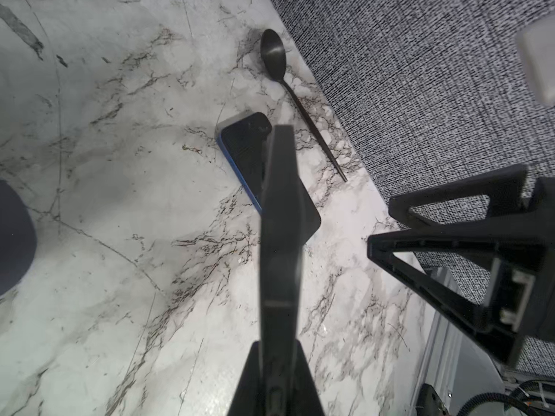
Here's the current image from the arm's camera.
**Question:** Of the spot at pixel (142, 101) and the spot at pixel (100, 386), which is a longer way from the camera?
A) the spot at pixel (142, 101)
B) the spot at pixel (100, 386)
**Answer:** A) the spot at pixel (142, 101)

**Question:** Which one is more in the foreground, the spot at pixel (254, 206) or the spot at pixel (530, 114)?
A) the spot at pixel (254, 206)
B) the spot at pixel (530, 114)
**Answer:** A) the spot at pixel (254, 206)

**Question:** Camera distance of the spot at pixel (51, 160)?
A) 111 millimetres
B) 174 millimetres
**Answer:** B) 174 millimetres

**Question:** Distance of the spot at pixel (414, 89) from camera < 300 millimetres?
A) No
B) Yes
**Answer:** A) No

**Question:** Looking at this photo, what's the depth of the spot at pixel (188, 266)?
A) 213 millimetres
B) 333 millimetres
**Answer:** A) 213 millimetres

**Question:** Between the spot at pixel (414, 89) and the spot at pixel (530, 114), what's the distance?
A) 136 millimetres
B) 63 millimetres
**Answer:** A) 136 millimetres

